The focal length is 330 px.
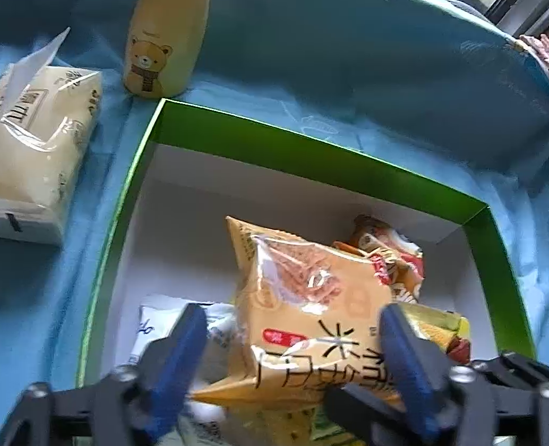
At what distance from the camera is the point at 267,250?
0.129m

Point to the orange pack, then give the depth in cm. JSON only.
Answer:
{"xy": [312, 303], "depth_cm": 11.8}

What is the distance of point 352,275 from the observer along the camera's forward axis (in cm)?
13.4

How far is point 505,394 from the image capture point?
6.5cm

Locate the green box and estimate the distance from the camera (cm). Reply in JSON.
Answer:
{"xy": [500, 274], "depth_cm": 21.4}

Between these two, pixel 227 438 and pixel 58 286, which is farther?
pixel 58 286

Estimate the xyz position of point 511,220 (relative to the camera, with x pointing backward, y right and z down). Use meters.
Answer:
(-0.382, 0.341, -0.005)

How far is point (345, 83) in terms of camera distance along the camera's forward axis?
14.12 inches

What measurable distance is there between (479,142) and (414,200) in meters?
0.305

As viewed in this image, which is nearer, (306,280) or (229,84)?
(306,280)

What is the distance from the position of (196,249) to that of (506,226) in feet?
1.270

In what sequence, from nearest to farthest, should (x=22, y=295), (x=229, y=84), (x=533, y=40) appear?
1. (x=22, y=295)
2. (x=229, y=84)
3. (x=533, y=40)

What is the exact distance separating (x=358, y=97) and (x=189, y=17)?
223mm

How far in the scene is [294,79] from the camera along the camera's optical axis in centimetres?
34.3

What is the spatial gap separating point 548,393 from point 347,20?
39.4cm

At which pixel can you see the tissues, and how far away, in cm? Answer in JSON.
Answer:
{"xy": [23, 155], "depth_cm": 13.2}

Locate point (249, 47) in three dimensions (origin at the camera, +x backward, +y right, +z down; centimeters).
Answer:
(-32.3, -3.1, -19.4)

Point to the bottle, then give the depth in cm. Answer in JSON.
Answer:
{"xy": [166, 29], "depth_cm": 21.7}

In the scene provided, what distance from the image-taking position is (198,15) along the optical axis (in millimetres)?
223

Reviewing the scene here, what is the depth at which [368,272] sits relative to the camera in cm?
13.8

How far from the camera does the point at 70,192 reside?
17.3 centimetres
